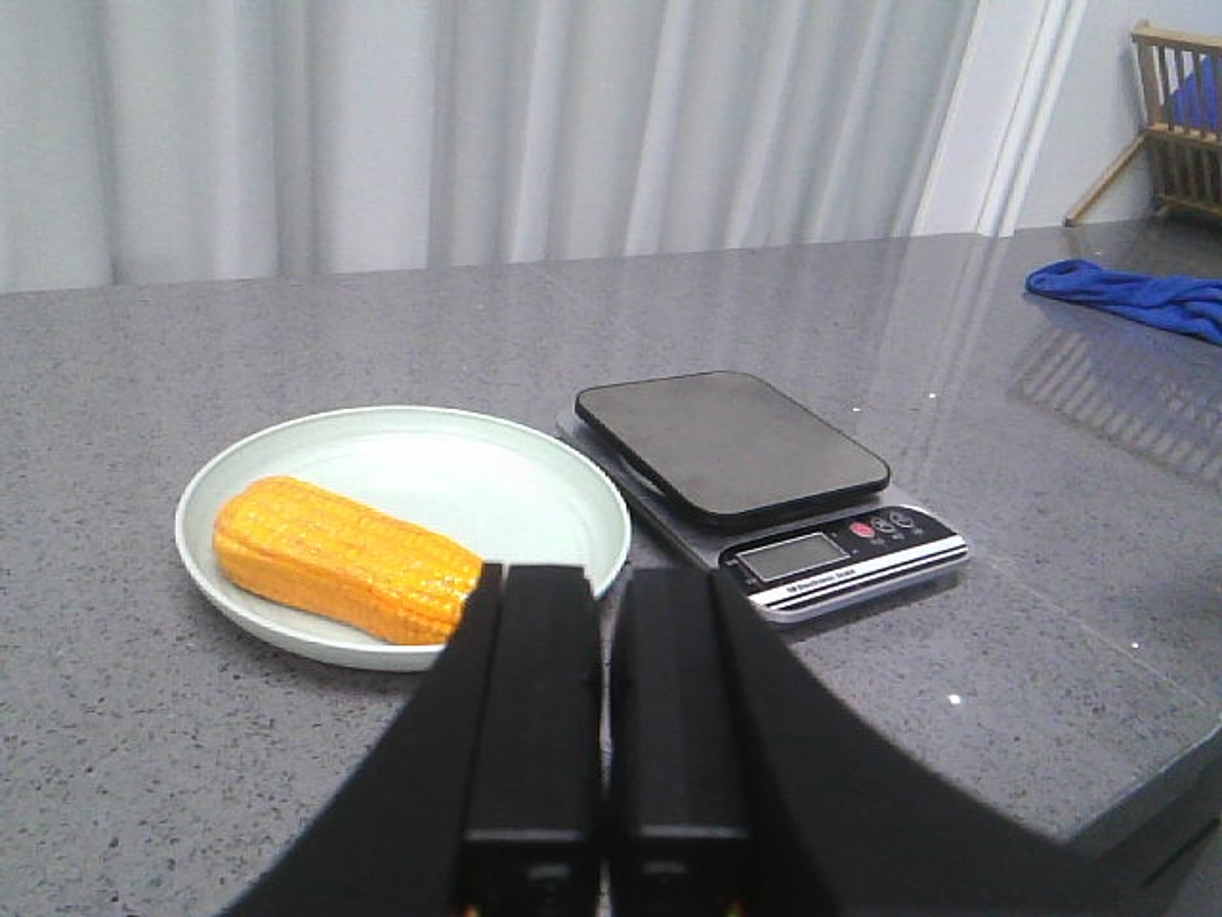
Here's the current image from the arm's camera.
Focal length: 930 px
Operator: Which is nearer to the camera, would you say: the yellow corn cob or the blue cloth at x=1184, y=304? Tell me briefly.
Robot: The yellow corn cob is closer to the camera.
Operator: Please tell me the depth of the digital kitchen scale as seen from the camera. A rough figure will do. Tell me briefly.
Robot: 477 mm or so.
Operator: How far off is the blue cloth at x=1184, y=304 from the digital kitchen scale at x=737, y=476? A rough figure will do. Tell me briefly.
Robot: 682 mm
